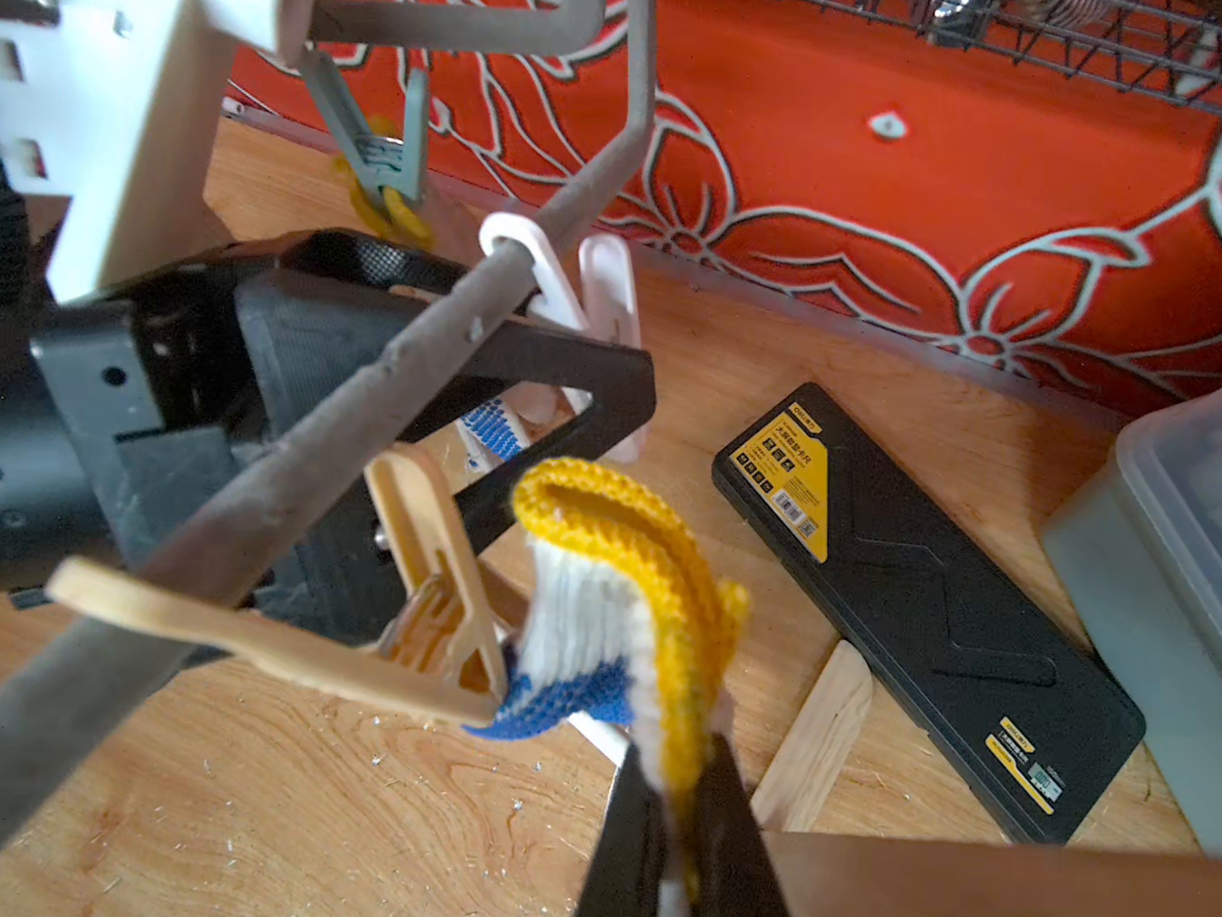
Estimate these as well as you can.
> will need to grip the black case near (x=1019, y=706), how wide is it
Approx. 9.0 cm
